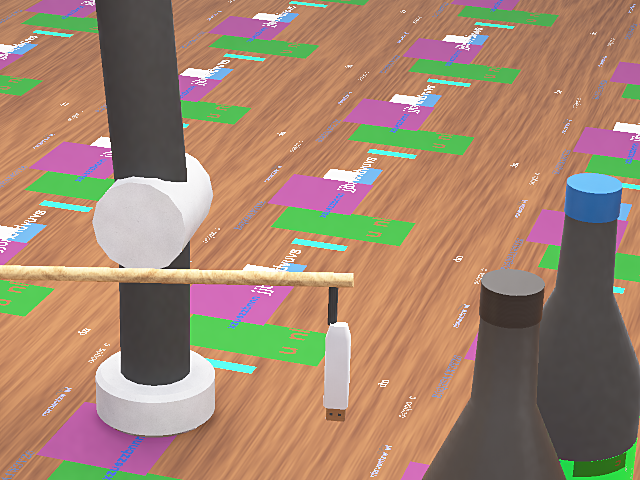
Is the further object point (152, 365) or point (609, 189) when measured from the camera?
point (152, 365)

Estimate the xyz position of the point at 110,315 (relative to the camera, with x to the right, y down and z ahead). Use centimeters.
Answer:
(-17.5, 6.3, 146.4)

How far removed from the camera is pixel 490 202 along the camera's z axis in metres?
1.72

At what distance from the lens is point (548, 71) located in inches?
83.10

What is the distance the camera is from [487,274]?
0.83 m

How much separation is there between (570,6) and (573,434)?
1.49 m

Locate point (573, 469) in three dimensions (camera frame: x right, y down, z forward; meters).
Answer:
(0.141, 0.128, 0.974)

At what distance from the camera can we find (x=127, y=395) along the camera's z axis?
49.95 inches

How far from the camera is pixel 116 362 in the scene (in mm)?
1312

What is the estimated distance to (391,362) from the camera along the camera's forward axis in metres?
1.40

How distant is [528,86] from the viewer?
205.6cm

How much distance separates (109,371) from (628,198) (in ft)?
2.15

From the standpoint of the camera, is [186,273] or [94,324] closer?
[186,273]

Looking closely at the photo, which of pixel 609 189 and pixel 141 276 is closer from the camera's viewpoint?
pixel 141 276

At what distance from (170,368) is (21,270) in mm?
552

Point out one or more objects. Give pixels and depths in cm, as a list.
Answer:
- bottle (589, 343): 95.8 cm

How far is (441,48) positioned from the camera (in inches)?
85.99

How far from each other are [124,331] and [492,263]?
43.3 cm
